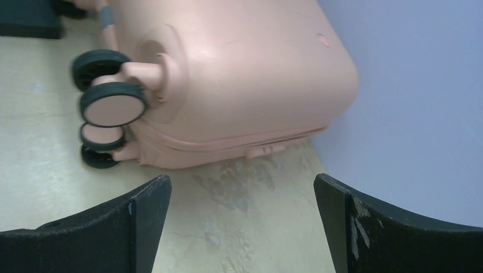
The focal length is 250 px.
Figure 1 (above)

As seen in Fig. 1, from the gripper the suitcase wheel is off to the left.
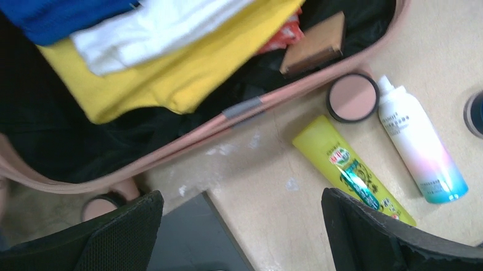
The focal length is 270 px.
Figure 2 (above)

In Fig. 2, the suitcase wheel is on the right.
